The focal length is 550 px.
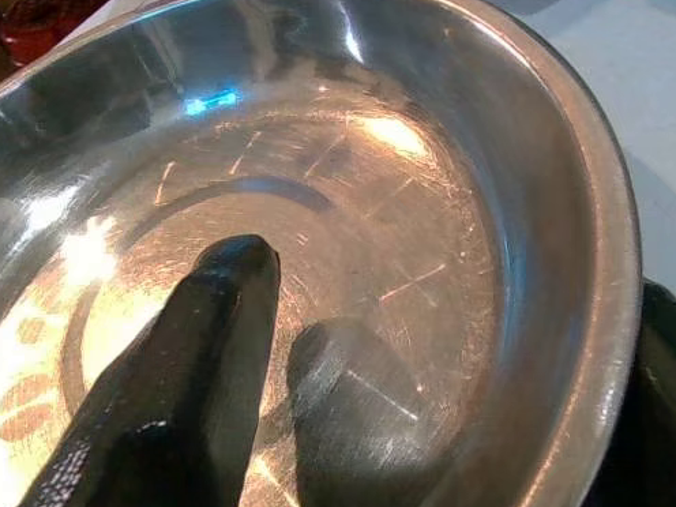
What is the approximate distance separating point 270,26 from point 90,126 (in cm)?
6.3

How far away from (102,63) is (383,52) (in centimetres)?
8.2

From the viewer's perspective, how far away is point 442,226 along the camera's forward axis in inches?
4.86

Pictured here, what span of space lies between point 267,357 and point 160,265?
0.208ft

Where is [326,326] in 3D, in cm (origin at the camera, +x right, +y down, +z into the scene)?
(-0.2, 1.5, 11.8)

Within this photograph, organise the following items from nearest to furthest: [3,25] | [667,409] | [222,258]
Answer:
1. [667,409]
2. [222,258]
3. [3,25]

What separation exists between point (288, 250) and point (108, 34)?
8.3 centimetres

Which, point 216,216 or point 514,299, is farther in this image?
point 216,216

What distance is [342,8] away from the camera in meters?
0.14

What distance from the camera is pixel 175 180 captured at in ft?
0.54

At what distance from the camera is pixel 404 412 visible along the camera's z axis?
102 mm

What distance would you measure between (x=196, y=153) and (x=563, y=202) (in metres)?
0.11

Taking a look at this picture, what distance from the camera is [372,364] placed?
11.0 cm

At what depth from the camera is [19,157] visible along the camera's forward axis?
16.2cm

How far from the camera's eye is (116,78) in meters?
0.16

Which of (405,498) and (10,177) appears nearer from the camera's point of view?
(405,498)

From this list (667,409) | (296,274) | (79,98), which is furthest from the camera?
(79,98)

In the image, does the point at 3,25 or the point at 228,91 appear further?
the point at 3,25

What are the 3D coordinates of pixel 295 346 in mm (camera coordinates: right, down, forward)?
(-9, 20, 118)

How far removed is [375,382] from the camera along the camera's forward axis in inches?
4.23

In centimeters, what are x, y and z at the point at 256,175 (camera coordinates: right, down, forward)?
(-2.2, -2.2, 15.4)

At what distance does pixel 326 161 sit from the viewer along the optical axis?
14.7 centimetres
